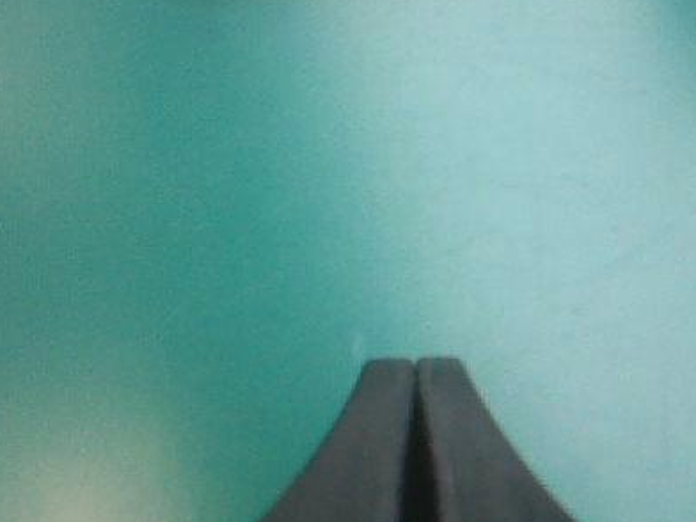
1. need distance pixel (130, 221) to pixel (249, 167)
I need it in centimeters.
4.5cm
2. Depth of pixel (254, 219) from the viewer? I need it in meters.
0.307m
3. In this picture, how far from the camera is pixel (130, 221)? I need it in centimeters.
31.3cm
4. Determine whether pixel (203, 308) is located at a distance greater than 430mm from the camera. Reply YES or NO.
NO
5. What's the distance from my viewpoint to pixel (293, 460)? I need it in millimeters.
293mm
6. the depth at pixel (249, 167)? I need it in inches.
12.2in
